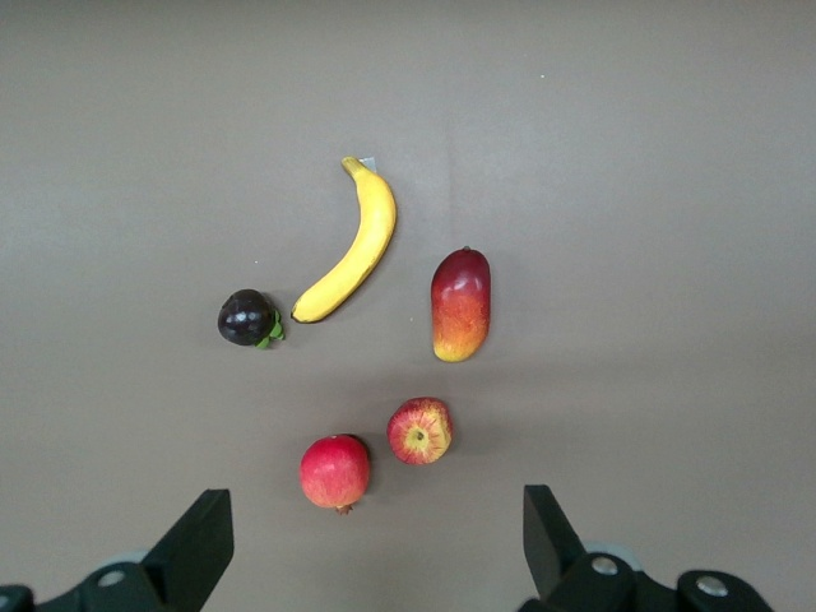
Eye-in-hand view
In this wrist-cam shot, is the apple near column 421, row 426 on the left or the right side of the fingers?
right
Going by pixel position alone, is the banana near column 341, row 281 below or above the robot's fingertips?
above
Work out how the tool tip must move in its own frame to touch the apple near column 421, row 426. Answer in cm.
right 1.9 centimeters; down 8.8 centimeters; forward 34.5 centimeters
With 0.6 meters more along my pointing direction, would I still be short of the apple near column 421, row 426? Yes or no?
no
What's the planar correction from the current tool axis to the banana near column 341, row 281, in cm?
left 6.7 centimeters; up 6.2 centimeters
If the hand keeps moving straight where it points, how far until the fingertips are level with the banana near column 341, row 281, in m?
roughly 0.376 meters
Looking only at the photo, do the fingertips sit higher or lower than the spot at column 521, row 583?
higher
